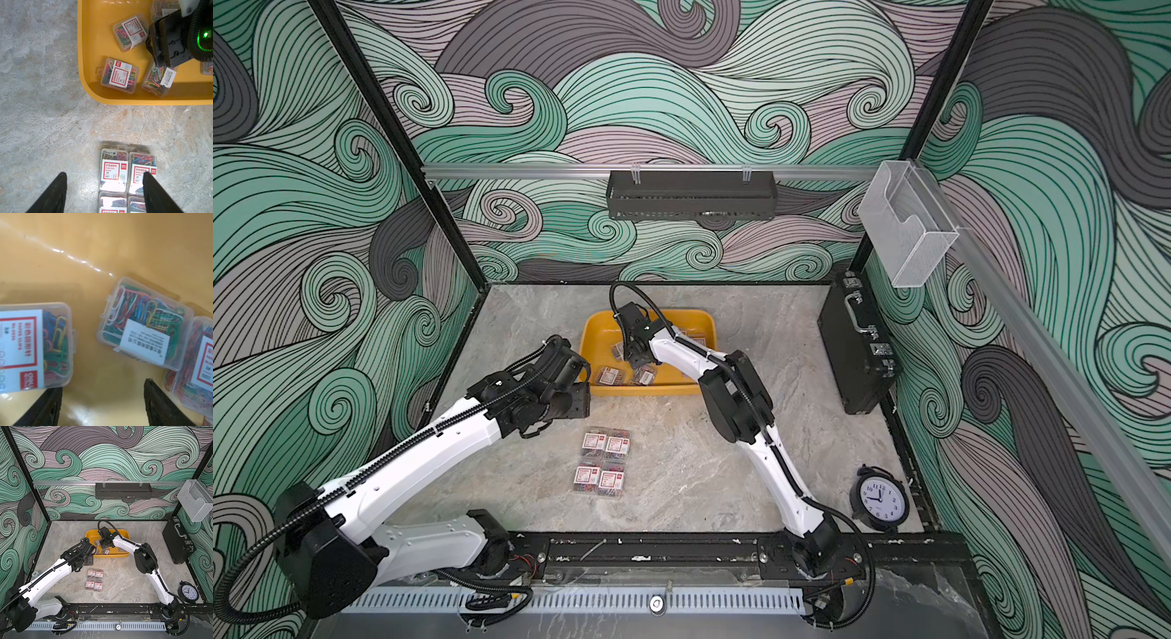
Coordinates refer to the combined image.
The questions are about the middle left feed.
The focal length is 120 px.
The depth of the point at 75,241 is 9 cm.
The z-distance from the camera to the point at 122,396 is 11 cm.
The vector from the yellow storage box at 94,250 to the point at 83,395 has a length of 11 cm.
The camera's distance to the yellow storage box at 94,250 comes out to 10 cm.
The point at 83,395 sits 10 cm from the camera.
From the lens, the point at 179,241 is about 7 cm away.
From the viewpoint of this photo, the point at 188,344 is 10 cm away.
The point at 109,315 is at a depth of 8 cm.
